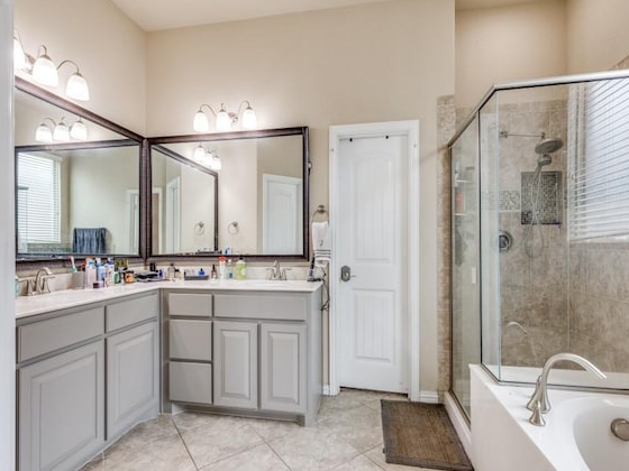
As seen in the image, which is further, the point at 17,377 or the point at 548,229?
the point at 548,229

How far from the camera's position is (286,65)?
9.38ft

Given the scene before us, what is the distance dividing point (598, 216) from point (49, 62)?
10.9 ft

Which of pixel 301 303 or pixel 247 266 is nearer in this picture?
pixel 301 303

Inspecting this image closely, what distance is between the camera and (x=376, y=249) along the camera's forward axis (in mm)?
2780

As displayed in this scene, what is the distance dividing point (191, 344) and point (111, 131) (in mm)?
1679

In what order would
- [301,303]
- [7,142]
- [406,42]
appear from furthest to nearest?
1. [406,42]
2. [301,303]
3. [7,142]

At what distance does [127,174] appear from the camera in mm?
2743

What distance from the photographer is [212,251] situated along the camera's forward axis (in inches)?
112

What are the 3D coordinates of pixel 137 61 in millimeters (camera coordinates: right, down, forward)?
(-1471, -1445, 2947)

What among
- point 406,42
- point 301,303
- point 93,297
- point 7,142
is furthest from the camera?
point 406,42

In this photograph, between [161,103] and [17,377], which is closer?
[17,377]

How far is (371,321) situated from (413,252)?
0.63 metres

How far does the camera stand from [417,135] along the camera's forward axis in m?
2.66

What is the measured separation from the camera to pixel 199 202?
113 inches

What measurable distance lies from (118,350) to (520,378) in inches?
81.5

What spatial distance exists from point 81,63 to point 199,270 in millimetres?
1648

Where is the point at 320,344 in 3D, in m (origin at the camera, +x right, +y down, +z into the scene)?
(0.04, 0.81, 2.61)

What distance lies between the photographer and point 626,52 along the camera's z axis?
7.25 feet

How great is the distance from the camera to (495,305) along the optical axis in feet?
6.41

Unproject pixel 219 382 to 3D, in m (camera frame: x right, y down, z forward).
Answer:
(-0.62, 0.97, 2.27)

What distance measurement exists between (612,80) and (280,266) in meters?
2.23

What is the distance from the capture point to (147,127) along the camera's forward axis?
3.04 m
